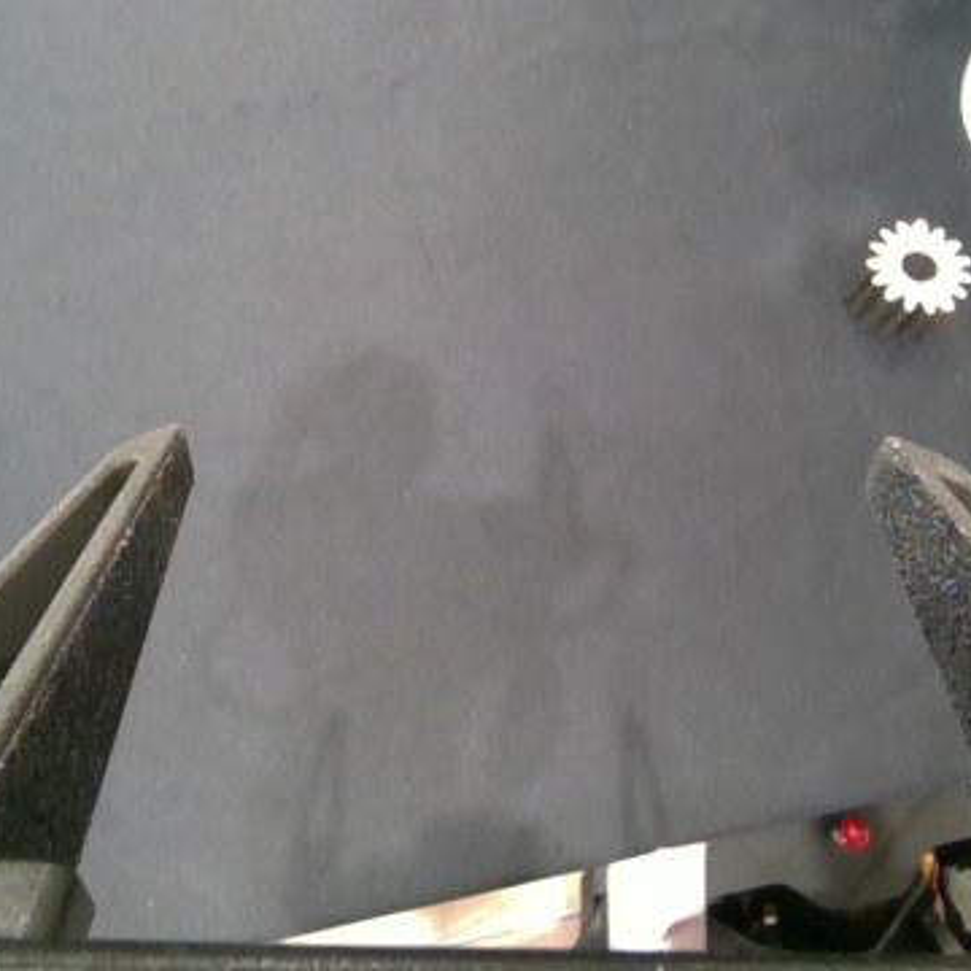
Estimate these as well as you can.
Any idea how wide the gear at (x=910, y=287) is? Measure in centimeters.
Roughly 3.9 centimeters.

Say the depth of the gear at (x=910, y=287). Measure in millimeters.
Roughly 351 millimeters.

